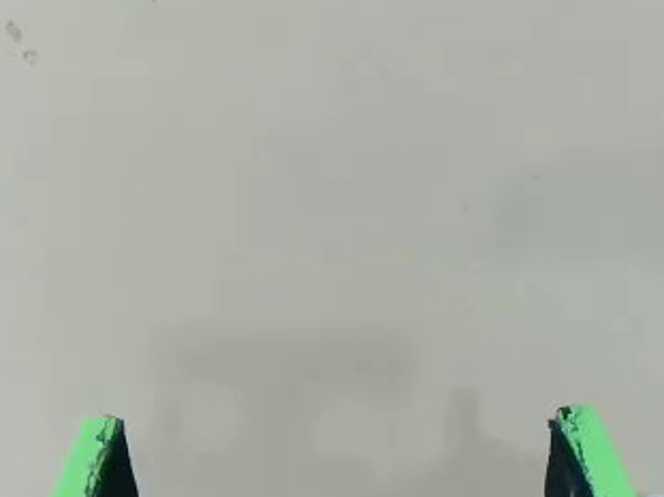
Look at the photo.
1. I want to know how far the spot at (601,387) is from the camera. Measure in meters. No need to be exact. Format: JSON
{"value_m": 0.24}
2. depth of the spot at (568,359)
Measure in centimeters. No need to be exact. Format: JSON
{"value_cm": 24}
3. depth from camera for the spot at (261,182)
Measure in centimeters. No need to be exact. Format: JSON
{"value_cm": 26}
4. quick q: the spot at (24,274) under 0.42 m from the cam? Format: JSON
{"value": true}
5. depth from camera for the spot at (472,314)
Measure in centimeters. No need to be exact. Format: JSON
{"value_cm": 25}
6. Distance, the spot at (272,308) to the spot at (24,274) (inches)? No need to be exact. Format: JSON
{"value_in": 4}
